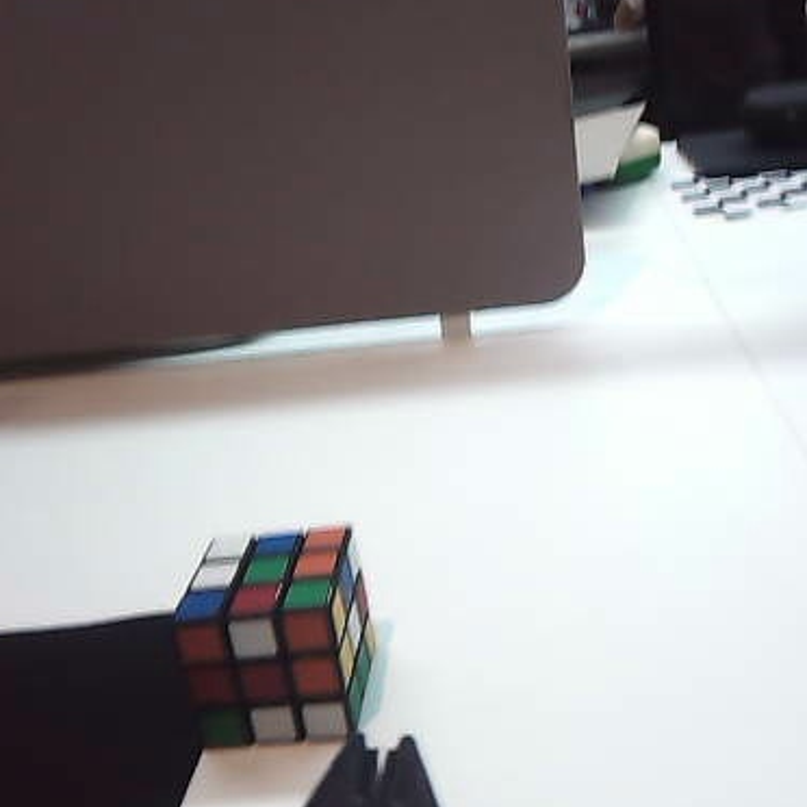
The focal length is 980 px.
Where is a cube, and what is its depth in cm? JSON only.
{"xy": [272, 621], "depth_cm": 33.9}
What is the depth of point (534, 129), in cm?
67.3
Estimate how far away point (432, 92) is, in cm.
66.5
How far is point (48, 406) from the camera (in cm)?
71.5
